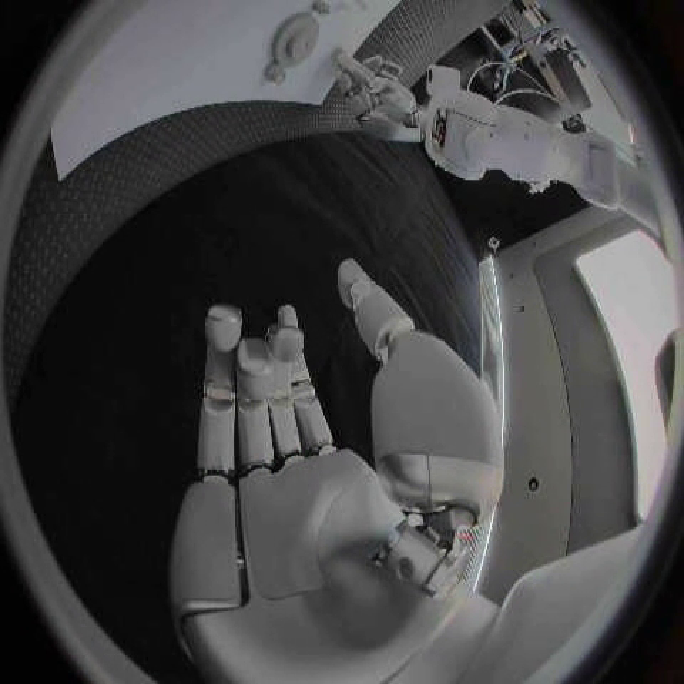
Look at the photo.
<question>depth of the spot at pixel (178, 338)
(A) 6.6 inches
(B) 13.6 inches</question>
<answer>B</answer>
<question>Which object, the spot at pixel (225, 211) or the spot at pixel (459, 327), has more distance to the camera?
(A) the spot at pixel (225, 211)
(B) the spot at pixel (459, 327)</question>
<answer>B</answer>
<question>Compared with the spot at pixel (167, 298), is the spot at pixel (315, 318) farther from the camera?
(A) No
(B) Yes</question>
<answer>B</answer>
